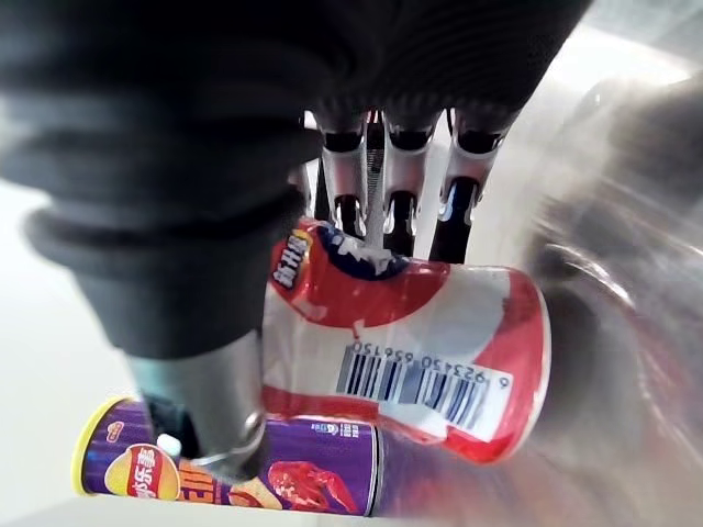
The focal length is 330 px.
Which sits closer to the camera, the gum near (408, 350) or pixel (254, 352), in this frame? pixel (254, 352)
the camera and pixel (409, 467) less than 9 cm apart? no
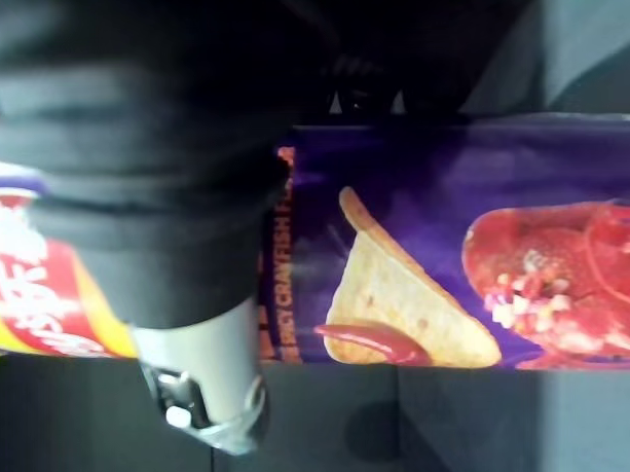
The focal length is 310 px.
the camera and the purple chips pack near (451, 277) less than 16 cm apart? yes
